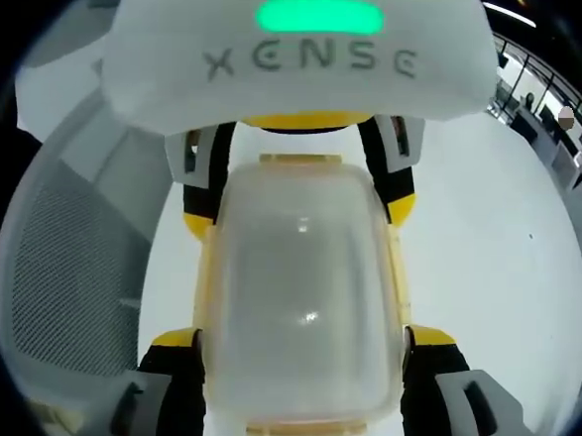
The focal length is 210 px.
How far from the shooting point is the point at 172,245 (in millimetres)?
196

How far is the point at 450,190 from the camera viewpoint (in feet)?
0.75

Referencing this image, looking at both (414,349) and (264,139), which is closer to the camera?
(414,349)

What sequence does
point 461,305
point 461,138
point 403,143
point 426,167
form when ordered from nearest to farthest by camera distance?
point 403,143 → point 461,305 → point 426,167 → point 461,138

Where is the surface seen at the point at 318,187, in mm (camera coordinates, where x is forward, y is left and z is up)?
(186, -25, 27)

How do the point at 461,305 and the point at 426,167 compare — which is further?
the point at 426,167

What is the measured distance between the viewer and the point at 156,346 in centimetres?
6.9

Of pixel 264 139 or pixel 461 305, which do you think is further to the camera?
pixel 264 139

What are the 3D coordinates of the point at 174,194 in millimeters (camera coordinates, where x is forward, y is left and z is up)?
(230, 145, 30)

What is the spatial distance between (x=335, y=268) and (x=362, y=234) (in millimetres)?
36

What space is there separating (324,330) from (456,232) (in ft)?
0.65

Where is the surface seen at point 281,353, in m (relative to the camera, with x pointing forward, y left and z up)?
(0.130, 0.008, -0.098)

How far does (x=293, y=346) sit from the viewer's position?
132 millimetres

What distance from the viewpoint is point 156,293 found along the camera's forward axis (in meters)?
0.17

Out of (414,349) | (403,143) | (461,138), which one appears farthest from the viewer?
(461,138)

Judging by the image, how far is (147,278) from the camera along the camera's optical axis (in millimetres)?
177

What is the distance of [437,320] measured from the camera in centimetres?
14.8

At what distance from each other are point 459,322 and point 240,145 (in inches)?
13.45

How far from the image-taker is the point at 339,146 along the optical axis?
10.41 inches

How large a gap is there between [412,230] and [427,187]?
78mm

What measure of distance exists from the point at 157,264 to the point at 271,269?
0.13 meters

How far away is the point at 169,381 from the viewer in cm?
4.9

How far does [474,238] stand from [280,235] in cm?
24.4
